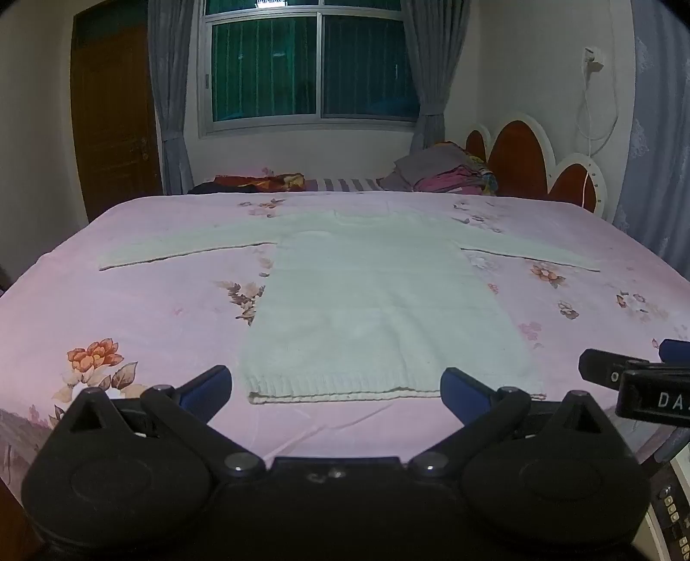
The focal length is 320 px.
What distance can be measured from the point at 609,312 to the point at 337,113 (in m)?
2.17

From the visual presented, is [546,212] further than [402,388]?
Yes

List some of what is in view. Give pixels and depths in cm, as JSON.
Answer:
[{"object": "small white knit sweater", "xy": [375, 298], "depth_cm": 45.3}, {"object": "scalloped headboard", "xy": [521, 160], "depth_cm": 151.4}, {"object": "pink floral bedsheet", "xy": [142, 310], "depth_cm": 41.4}]

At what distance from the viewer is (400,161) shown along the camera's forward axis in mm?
2046

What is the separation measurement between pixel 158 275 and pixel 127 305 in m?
0.10

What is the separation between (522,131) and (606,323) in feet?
5.08

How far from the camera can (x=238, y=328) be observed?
394mm

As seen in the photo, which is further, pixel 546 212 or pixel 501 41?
pixel 501 41

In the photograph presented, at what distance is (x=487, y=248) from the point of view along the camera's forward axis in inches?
24.66

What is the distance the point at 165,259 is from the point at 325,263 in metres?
0.31

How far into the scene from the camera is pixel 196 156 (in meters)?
2.04

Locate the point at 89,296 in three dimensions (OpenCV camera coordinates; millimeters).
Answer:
(-426, 4, 434)

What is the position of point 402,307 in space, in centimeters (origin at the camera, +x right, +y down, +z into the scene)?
(8.9, 1.8, 43.6)

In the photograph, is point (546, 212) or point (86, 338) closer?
point (86, 338)

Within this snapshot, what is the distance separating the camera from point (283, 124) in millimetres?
2055

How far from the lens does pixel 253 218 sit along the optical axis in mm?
742

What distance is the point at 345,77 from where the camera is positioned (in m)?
1.93

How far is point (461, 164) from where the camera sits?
66.55 inches
